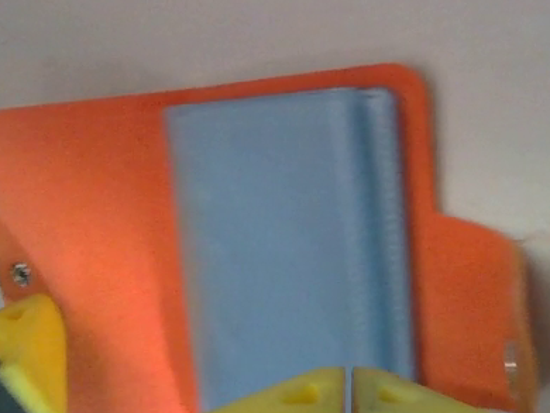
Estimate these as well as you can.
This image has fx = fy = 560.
Q: The spot at pixel (484,245) and the spot at pixel (9,34): which of them is farther from the lens?
a: the spot at pixel (484,245)
b: the spot at pixel (9,34)
A: b
Q: distance from camera to the spot at pixel (488,103)?
a: 9.7 centimetres
b: 19.7 centimetres
A: a
Q: Which is nearer in depth, the spot at pixel (117,329) or the spot at pixel (491,293)?
a: the spot at pixel (117,329)
b: the spot at pixel (491,293)
A: b
Q: How far do you reckon the spot at pixel (117,329) is from the spot at pixel (488,103)?
a: 7.1 centimetres
b: 12.3 centimetres
A: b
Q: Give the depth of the spot at pixel (374,151) relative to the camera.
a: 10.6 centimetres
b: 5.9 centimetres
c: 3.3 centimetres
d: 19.1 centimetres
A: a
Q: I'd like the distance from the camera to the spot at pixel (329,126).
a: 19.9 centimetres
b: 10.9 centimetres
A: b
